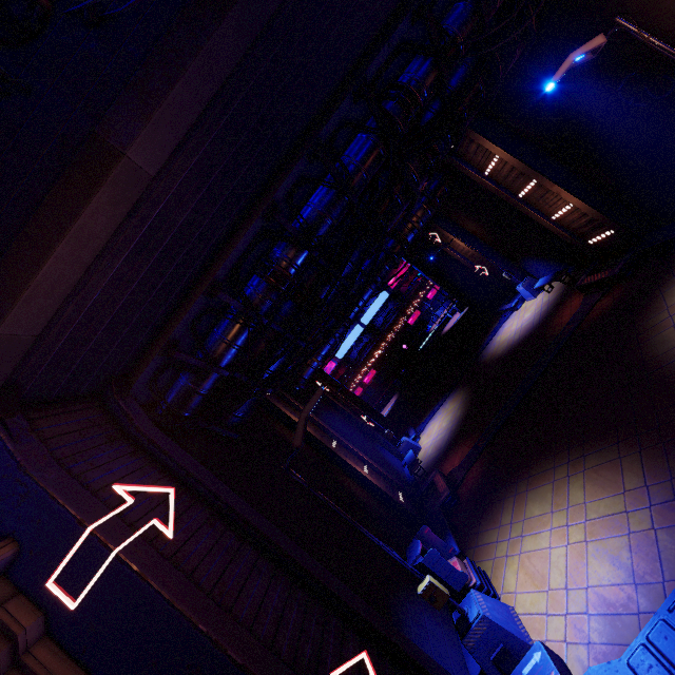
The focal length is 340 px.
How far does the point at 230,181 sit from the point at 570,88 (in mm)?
10678

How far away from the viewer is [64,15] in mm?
4164

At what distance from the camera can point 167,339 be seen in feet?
22.1

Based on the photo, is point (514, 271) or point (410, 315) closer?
point (514, 271)

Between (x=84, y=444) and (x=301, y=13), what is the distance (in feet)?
23.5

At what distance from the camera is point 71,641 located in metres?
3.98

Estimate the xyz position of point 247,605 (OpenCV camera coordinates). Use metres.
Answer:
(-1.27, 3.79, 4.76)

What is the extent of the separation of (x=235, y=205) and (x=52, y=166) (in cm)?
269

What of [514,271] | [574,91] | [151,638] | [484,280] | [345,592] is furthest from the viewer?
[484,280]

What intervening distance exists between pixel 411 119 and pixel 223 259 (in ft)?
17.9

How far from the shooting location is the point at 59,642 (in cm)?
399

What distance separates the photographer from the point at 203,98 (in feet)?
13.6

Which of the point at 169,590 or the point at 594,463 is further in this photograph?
the point at 594,463

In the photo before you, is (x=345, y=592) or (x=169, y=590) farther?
(x=345, y=592)

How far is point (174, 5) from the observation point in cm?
393

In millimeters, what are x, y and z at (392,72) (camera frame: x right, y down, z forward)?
(1276, -6113, 7777)

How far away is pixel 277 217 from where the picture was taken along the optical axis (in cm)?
680

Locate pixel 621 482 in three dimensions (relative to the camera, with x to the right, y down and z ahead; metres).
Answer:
(5.86, 2.99, 6.96)

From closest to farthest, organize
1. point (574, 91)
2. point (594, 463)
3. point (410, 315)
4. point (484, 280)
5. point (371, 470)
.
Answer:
1. point (594, 463)
2. point (574, 91)
3. point (371, 470)
4. point (484, 280)
5. point (410, 315)

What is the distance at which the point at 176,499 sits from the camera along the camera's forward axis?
566cm

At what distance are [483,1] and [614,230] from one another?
9.14 m

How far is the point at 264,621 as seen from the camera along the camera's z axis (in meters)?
4.71

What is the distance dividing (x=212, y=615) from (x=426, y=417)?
65.8 ft
